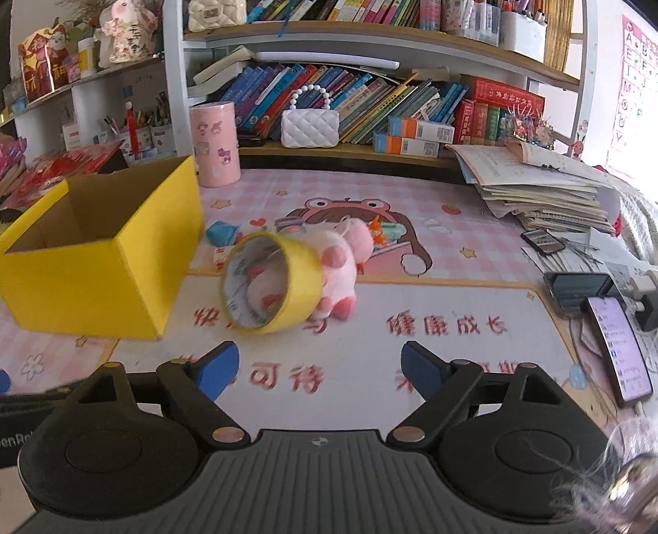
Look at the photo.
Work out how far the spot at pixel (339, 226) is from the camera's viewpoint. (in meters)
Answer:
0.357 m
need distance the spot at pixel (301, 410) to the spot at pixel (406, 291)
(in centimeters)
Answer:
18.4 cm
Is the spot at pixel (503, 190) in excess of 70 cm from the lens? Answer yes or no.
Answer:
No
